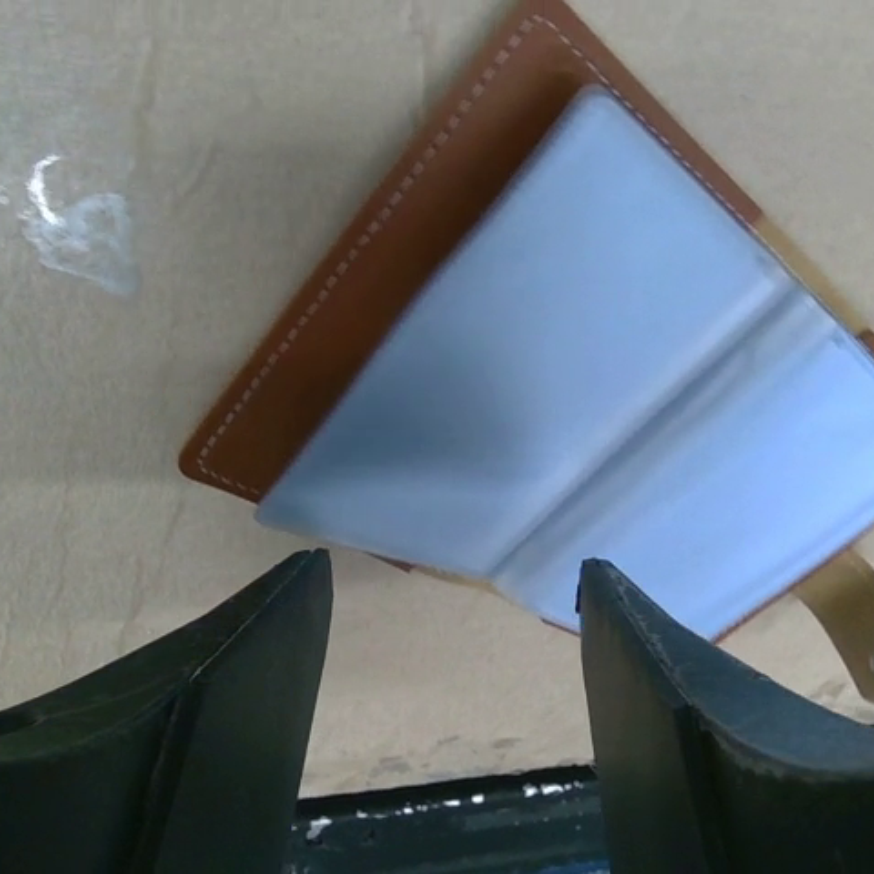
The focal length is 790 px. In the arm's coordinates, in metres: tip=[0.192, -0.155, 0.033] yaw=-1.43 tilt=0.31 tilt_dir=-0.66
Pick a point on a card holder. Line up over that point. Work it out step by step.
Card holder: at (543, 59)
Spot straight below the gripper: (437, 513)
Gap right in the picture: about 0.019 m
Gap up in the picture: about 0.084 m
Picture right, in the arm's axes = (cos(yaw), sin(yaw)) = (cos(-1.43), sin(-1.43)) = (0.140, -0.990)
Picture up, in the arm's axes = (-sin(yaw), cos(yaw)) = (0.990, 0.140)
Move = gap right * picture right + gap up * picture up = 0.019 * (0.140, -0.990) + 0.084 * (0.990, 0.140) = (0.086, -0.007) m
Target = tip + move = (0.192, -0.155) + (0.086, -0.007) = (0.278, -0.162) m
Length of the move = sqrt(0.086^2 + (-0.007)^2) = 0.086 m
Lined up already (within 0.02 m)? 0.086 >= 0.02, so no
